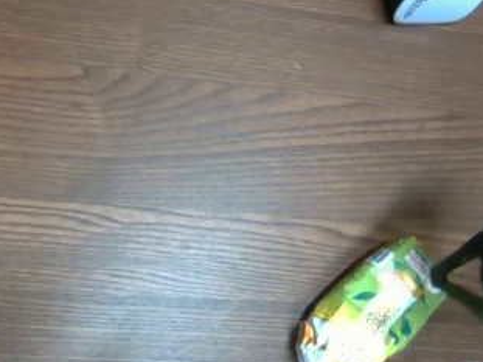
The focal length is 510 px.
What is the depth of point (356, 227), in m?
0.445
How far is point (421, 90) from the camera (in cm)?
49.2
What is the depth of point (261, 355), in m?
0.405
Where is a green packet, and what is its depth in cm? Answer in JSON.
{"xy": [362, 323], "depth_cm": 38.6}
